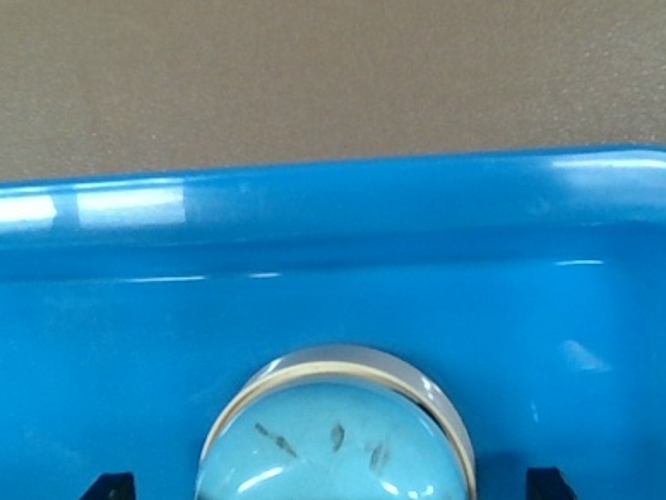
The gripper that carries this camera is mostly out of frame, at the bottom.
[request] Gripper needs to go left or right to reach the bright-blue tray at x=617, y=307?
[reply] Right.
